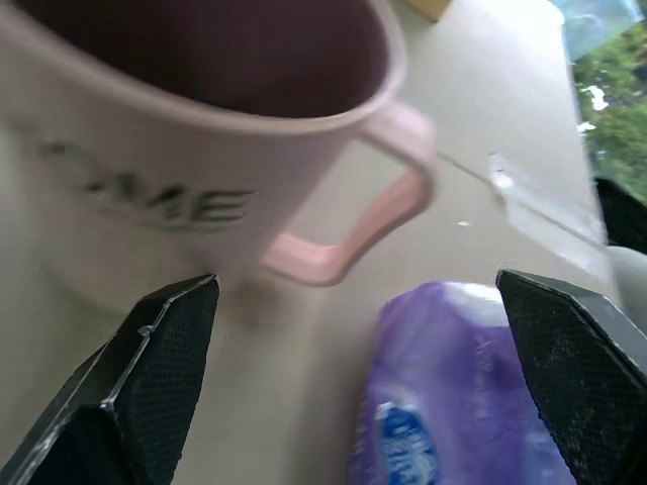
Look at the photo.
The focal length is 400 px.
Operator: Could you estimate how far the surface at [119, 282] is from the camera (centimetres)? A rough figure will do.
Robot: 11
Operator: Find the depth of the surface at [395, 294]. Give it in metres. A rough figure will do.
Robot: 0.18
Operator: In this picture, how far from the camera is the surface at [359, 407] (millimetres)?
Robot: 148
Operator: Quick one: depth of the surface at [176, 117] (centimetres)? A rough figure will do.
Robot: 5
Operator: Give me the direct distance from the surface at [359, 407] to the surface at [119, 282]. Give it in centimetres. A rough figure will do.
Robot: 9
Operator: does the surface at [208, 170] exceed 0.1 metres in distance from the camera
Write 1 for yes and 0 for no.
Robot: 0
